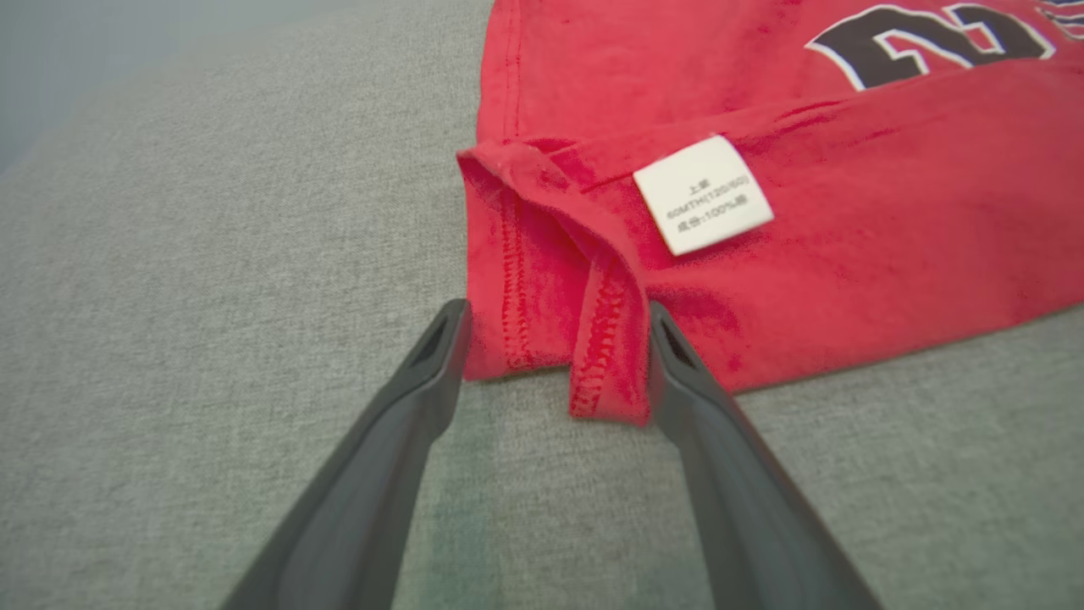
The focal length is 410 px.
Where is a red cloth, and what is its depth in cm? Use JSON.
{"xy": [916, 251], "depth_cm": 10.2}
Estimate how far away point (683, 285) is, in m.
0.104
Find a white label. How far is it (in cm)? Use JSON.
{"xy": [698, 185], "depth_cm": 10.7}
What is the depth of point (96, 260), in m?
0.159
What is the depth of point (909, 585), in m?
0.077
